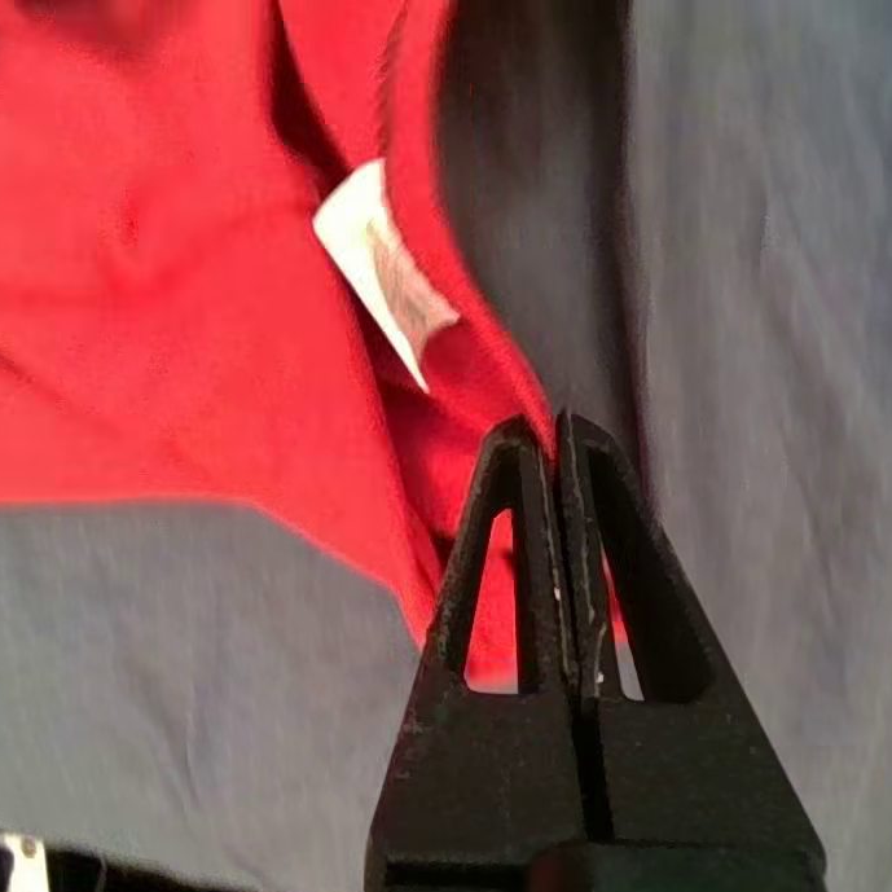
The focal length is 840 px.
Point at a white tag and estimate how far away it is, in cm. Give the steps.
Location: (357, 234)
Edge pixels: (342, 182), (424, 348)
Apparent size = √((424 - 342)² + (348 - 182)²) = 185 px
Physical size ≈ 3.0 cm
Depth = focal length · physical size / apparent size = 840 · 3.0 / 185 = 13.6 cm
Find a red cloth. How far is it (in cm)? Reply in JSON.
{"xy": [0, 302], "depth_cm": 15.5}
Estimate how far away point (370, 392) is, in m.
0.144
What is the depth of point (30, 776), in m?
0.210
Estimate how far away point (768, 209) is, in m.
0.147
